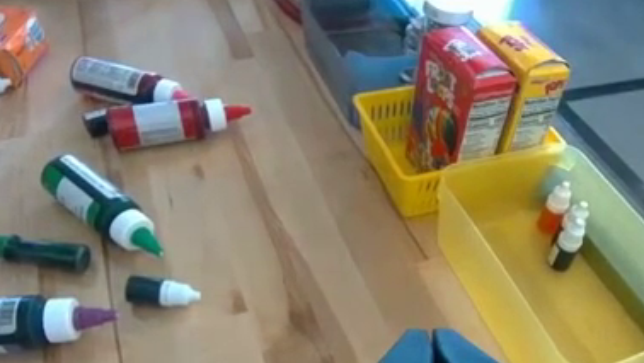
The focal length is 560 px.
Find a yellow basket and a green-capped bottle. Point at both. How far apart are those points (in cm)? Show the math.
Yellow basket: pixel (382, 106), depth ≈ 48.1 cm
Green-capped bottle: pixel (75, 184), depth ≈ 40.2 cm
Offset across the image ≈ 23.7 cm
Depth offset = 48.1 − 40.2 = 7.9 cm
Total distance = √(offset across the image² + depth offset²) = √(23.7² + 7.9²) = 25.0 cm
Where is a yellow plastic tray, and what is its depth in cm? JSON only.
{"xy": [590, 324], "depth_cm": 41.1}
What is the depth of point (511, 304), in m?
0.357
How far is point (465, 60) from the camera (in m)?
0.391
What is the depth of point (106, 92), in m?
0.498
